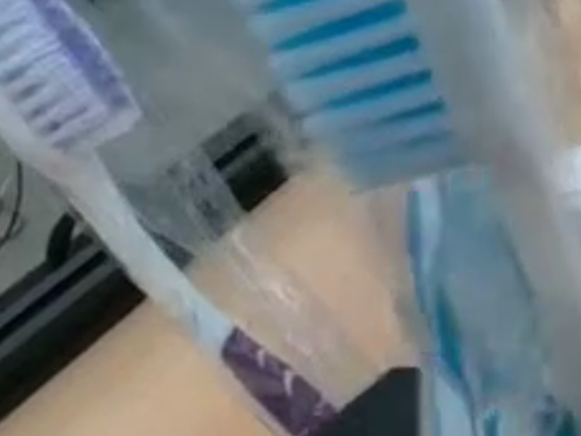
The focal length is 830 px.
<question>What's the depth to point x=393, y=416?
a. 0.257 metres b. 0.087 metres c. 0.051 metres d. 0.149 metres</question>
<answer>b</answer>
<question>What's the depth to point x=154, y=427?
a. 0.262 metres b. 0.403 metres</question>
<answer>a</answer>
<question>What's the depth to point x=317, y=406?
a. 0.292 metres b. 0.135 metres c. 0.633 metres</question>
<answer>b</answer>
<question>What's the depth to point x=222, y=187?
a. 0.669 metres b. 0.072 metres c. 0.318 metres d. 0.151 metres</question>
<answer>c</answer>
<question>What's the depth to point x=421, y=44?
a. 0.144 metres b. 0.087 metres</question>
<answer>b</answer>
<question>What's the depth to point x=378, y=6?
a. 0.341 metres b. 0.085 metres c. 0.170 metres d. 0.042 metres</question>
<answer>b</answer>
